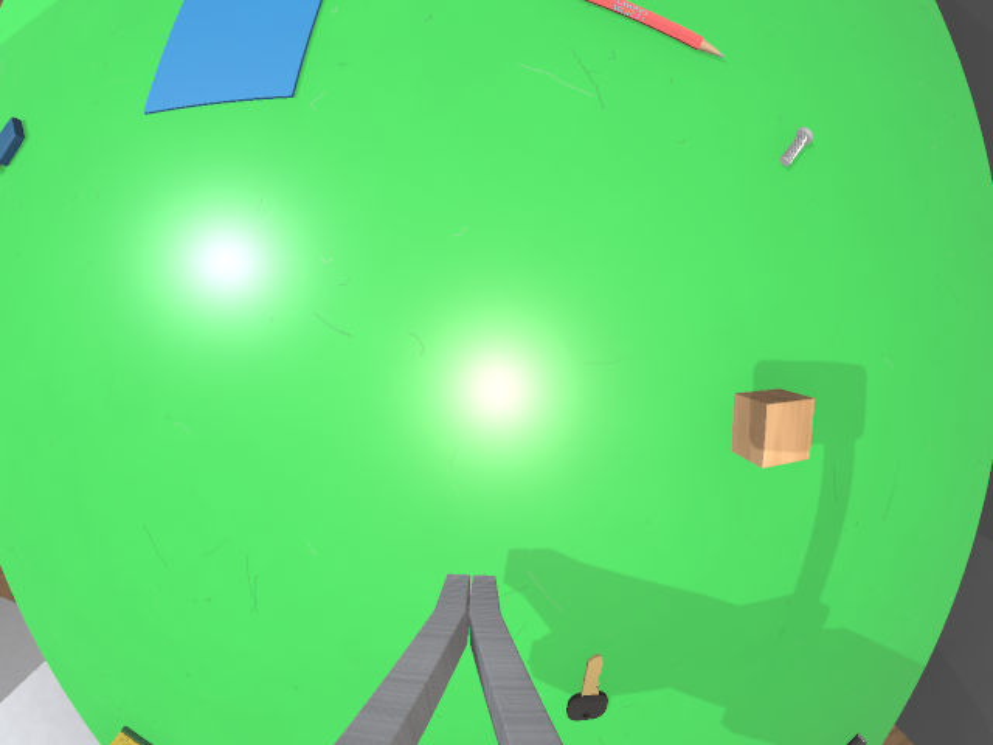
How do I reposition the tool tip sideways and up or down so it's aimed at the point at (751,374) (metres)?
0.109 m right and 0.060 m up should do it.
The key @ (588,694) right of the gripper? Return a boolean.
true
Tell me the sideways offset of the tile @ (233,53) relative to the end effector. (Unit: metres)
Looks like 0.103 m left.
